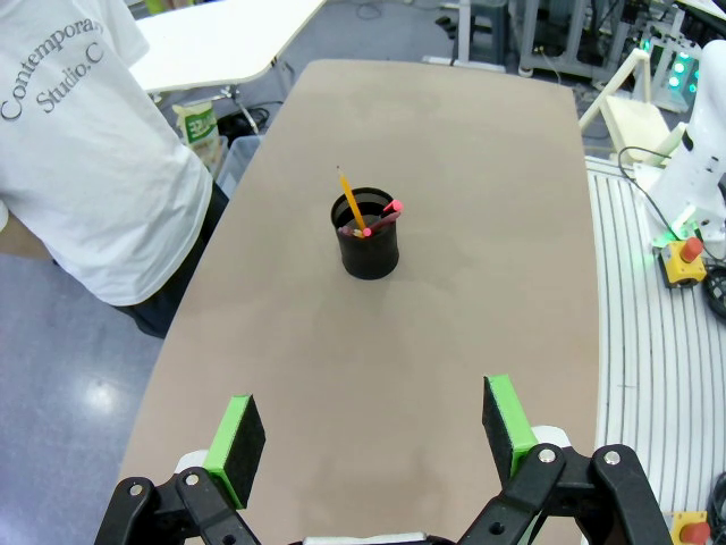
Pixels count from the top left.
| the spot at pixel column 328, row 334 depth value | 541 millimeters |
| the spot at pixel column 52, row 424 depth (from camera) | 1457 millimeters |
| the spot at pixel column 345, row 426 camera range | 479 millimeters |
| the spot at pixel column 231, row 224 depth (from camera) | 650 millimeters |
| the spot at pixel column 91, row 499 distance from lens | 1286 millimeters |
